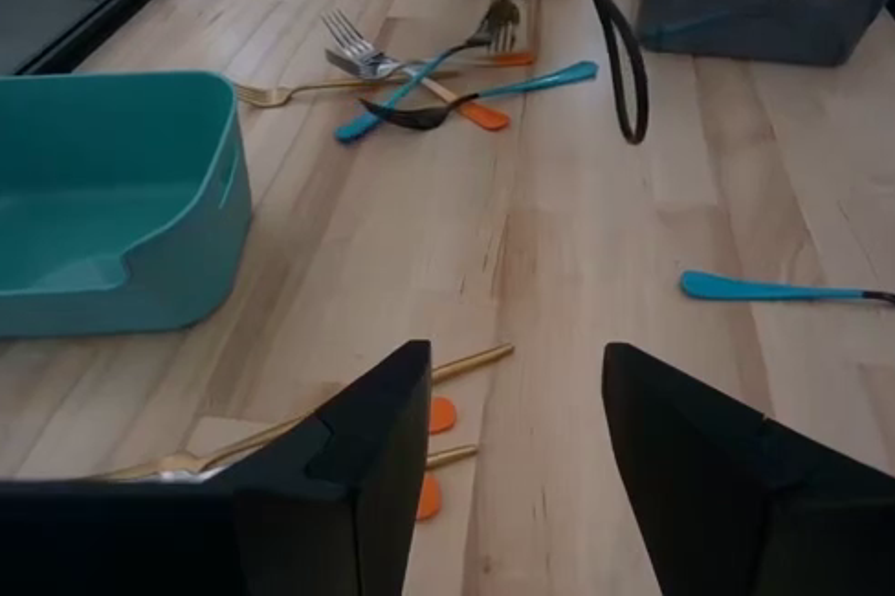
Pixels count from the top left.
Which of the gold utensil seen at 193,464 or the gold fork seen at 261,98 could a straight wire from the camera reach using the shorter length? The gold utensil.
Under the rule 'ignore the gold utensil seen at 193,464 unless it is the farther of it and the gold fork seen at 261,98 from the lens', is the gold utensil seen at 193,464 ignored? Yes.
